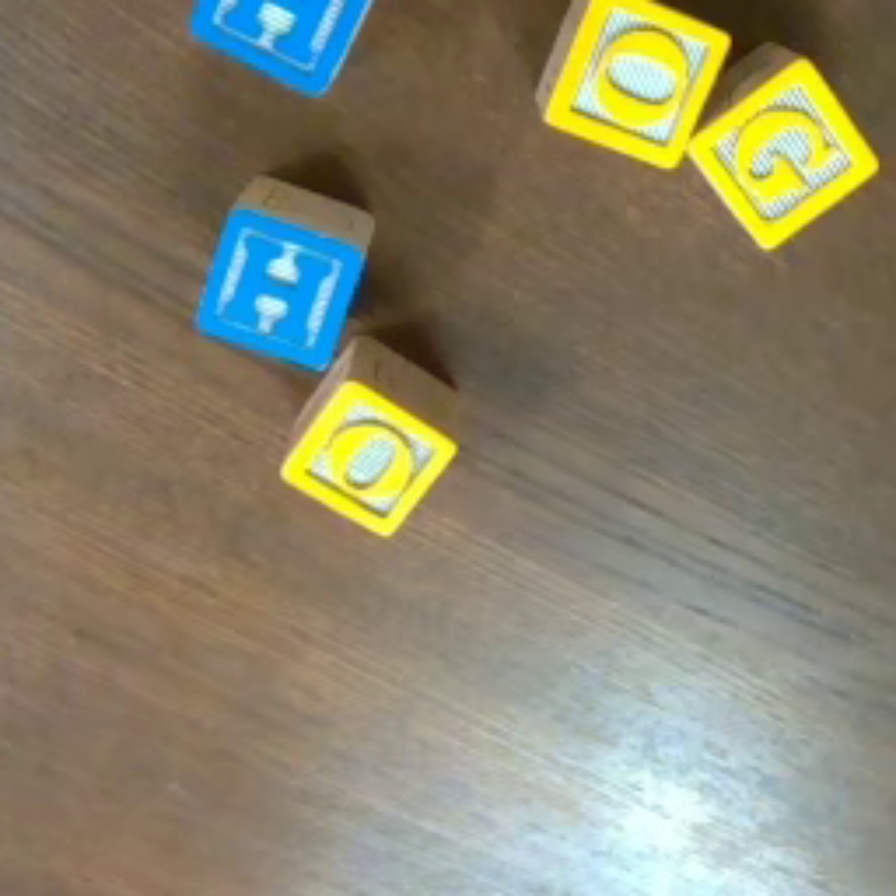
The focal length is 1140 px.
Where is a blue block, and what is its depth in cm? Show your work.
Pixel: (285, 267)
Edge pixels: (211, 267), (348, 312)
Size in the image = sqrt((348 - 211)^2 + (312 - 267)^2) = 144 px
True size: about 3.0 cm
Depth = focal length * true size / size in the image = 1140 * 3.0 / 144 = 23.8 cm
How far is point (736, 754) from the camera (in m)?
0.333
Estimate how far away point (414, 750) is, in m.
0.329
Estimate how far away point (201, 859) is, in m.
0.341
